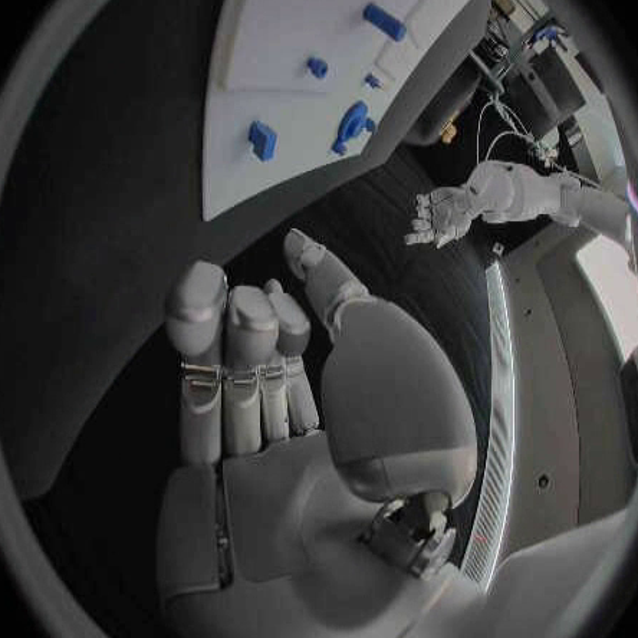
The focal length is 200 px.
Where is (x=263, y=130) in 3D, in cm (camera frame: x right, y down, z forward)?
(-4.5, -12.3, 12.6)

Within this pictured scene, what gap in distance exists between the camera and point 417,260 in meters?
1.380

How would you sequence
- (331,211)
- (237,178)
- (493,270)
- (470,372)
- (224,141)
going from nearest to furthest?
(224,141) < (237,178) < (331,211) < (470,372) < (493,270)

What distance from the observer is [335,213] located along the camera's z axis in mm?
1075

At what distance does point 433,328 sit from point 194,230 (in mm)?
1476

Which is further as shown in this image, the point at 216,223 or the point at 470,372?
the point at 470,372

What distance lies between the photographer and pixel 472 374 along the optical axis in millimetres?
1475

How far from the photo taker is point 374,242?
117.7cm

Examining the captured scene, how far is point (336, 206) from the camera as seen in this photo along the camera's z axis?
1099 mm

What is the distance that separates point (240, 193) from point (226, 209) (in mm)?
21

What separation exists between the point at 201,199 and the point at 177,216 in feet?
0.088

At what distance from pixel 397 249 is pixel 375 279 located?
0.363 m

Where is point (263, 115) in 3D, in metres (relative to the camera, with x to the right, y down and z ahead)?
(-0.049, -0.143, 0.131)

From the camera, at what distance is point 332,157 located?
0.302 metres

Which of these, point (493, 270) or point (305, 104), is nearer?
point (305, 104)

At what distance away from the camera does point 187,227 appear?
0.160 m

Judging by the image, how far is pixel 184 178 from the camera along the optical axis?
0.392 feet

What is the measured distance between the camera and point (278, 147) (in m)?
0.181

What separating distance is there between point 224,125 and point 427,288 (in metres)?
1.551

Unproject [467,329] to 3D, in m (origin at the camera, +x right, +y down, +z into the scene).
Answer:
(1.478, 0.082, 1.595)

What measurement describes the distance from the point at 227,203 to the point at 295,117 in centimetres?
10.3

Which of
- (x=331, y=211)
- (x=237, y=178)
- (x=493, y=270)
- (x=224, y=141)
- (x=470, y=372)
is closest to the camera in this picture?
(x=224, y=141)

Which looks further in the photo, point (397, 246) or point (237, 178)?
point (397, 246)
